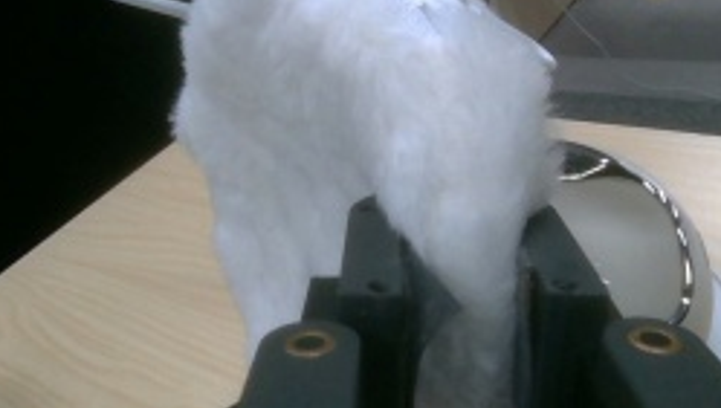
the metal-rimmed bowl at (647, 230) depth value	0.25m
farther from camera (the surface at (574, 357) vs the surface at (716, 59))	The surface at (716, 59)
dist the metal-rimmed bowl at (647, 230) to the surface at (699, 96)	1.54m
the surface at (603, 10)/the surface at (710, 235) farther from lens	The surface at (603, 10)
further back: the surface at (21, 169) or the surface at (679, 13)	The surface at (679, 13)
